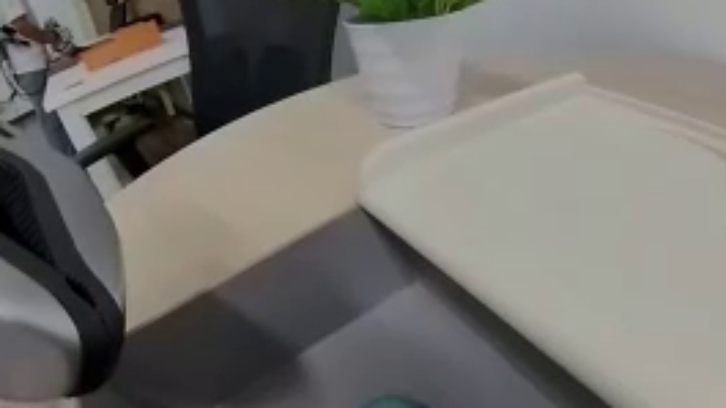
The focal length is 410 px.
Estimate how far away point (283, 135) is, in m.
0.41
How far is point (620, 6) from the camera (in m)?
0.58
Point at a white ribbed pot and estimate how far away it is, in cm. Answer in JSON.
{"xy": [412, 64], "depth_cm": 32.4}
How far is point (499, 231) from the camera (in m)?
0.13
